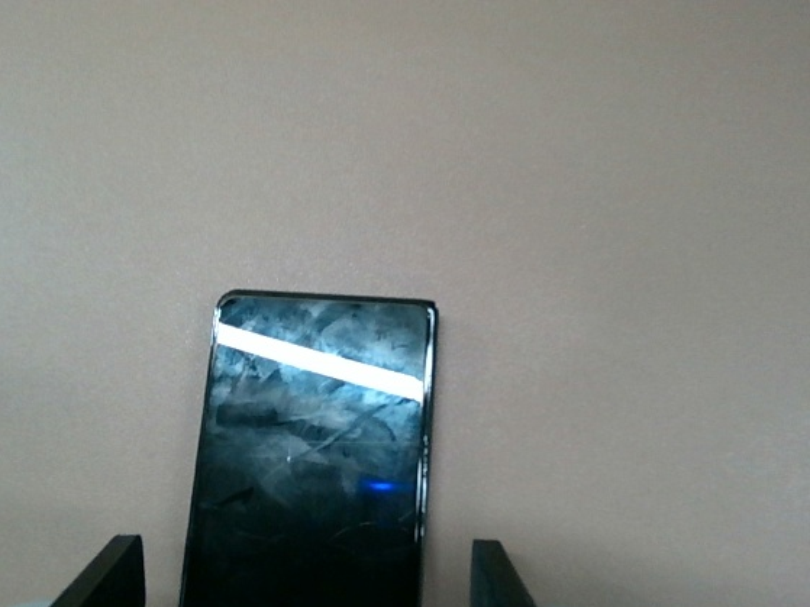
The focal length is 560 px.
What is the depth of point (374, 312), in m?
0.178
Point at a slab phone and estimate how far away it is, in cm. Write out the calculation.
Location: (310, 480)
Endpoints: (193, 491), (424, 505)
Size in the image = sqrt((424 - 193)**2 + (505 - 491)**2) = 231 px
True size ~ 7.1 cm
Depth = focal length * true size / size in the image = 560 * 7.1 / 231 = 17.2 cm
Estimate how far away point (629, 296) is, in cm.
18.7
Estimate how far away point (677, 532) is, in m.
0.173
